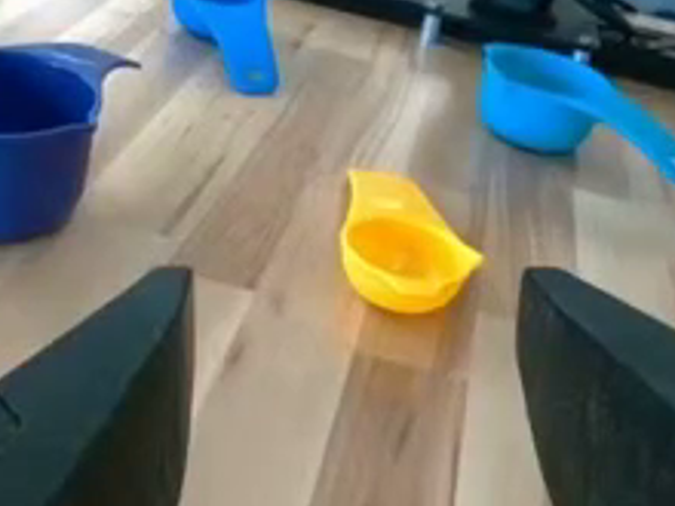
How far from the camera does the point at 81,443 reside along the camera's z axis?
0.066 m

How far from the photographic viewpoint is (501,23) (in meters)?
0.698

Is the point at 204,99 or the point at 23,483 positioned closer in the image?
the point at 23,483

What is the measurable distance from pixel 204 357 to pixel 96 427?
29.8 cm

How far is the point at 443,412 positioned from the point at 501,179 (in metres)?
0.202

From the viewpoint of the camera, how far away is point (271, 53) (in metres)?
0.587

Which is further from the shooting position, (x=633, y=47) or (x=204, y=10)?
(x=633, y=47)

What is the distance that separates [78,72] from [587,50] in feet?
1.342

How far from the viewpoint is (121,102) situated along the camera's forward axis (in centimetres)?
52.6

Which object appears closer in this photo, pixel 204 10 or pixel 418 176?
pixel 418 176

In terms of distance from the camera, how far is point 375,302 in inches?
15.97

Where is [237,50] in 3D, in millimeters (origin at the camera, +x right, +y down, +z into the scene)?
(-60, -120, 577)

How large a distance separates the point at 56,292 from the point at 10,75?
4.26 inches

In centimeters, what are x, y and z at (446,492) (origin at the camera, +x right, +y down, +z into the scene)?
(3.4, 7.6, 33.2)

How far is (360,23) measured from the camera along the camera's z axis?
712 mm

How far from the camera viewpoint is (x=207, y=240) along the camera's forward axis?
1.404ft

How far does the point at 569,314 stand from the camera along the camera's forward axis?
9.5 cm

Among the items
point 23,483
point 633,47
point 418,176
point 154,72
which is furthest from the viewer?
point 633,47

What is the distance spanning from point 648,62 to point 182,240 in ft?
1.410

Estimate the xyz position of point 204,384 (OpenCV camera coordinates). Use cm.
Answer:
(-4.7, 4.5, 35.1)

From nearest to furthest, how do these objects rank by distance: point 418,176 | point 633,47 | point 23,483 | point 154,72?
point 23,483
point 418,176
point 154,72
point 633,47

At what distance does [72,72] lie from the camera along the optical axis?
1.368 ft

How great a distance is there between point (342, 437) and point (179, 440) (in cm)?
25.2
